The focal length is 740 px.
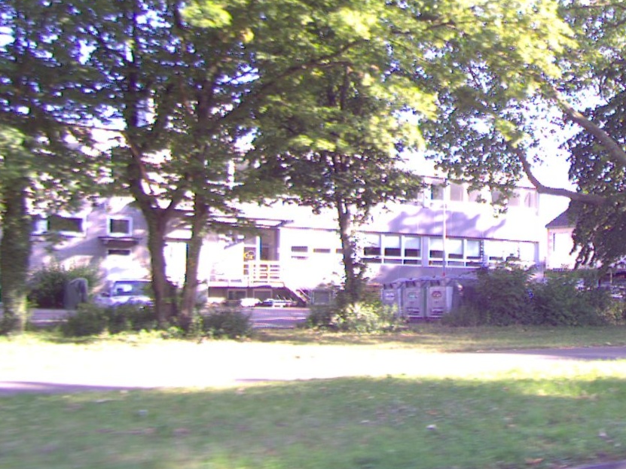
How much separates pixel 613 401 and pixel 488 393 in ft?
4.59

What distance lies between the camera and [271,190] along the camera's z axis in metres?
17.4

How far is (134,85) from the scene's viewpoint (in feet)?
64.5

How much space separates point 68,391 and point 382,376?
3537mm

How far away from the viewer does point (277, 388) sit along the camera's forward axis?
868 centimetres

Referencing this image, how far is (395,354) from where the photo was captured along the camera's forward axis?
1282 cm

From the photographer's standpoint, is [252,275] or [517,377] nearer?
[517,377]

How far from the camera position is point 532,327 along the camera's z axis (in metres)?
20.3

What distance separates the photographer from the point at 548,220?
5779 cm

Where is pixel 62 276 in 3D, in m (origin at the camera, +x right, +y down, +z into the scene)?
(-10.59, 1.83, 35.03)

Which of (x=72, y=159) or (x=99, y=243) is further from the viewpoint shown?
(x=99, y=243)

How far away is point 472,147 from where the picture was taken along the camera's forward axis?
2918 cm

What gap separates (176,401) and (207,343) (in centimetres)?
787

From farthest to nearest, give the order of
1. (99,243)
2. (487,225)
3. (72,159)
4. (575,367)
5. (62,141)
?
(487,225)
(99,243)
(62,141)
(72,159)
(575,367)

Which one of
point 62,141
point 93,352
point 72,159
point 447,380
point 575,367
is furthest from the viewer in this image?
point 62,141

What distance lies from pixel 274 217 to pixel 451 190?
13.7m

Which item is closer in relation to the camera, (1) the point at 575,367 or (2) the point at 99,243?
(1) the point at 575,367

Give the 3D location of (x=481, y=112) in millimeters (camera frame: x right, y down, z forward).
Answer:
(3239, -2271, 14045)

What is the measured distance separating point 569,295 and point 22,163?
15448 millimetres

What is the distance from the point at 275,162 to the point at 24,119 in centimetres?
573

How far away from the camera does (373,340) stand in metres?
16.5

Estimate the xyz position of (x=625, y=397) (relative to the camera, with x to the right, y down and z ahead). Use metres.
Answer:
(3.60, 1.82, 8.03)

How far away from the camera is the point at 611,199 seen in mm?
23011
